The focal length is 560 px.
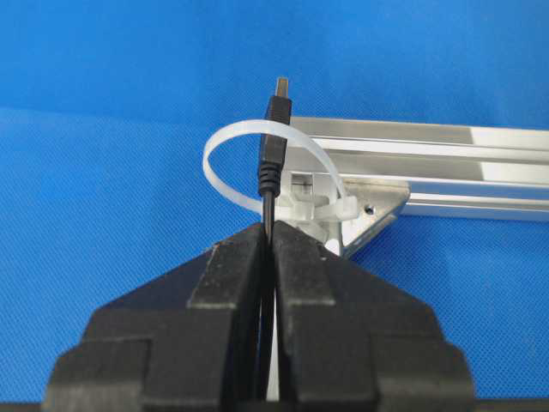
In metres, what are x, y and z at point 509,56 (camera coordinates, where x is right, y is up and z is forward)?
(0.129, 0.085, 0.301)

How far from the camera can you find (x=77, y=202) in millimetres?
242

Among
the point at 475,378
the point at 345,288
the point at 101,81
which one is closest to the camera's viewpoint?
the point at 345,288

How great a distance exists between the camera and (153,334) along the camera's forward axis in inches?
3.27

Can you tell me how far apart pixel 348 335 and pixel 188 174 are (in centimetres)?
18.0

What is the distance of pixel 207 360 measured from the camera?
0.079 m

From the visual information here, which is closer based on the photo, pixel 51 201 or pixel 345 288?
pixel 345 288

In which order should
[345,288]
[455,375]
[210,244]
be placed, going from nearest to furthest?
[455,375] < [345,288] < [210,244]

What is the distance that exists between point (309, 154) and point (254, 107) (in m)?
0.061

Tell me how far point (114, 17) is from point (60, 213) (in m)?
0.123

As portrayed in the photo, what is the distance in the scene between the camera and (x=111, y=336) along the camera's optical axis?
0.270 ft

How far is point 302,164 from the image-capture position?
222mm

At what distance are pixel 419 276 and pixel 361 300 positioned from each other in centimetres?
14.6

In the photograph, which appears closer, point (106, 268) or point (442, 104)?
point (106, 268)

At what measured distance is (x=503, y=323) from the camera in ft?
0.736

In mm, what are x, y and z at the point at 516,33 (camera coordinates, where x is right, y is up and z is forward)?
(137, 100, 311)

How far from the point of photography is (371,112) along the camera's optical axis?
27.6cm

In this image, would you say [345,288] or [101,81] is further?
[101,81]

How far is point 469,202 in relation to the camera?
0.770ft

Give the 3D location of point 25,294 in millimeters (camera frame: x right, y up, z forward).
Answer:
(-97, -32, 219)

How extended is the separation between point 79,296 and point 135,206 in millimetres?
45

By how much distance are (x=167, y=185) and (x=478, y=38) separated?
190 millimetres

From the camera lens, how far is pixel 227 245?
5.22 inches
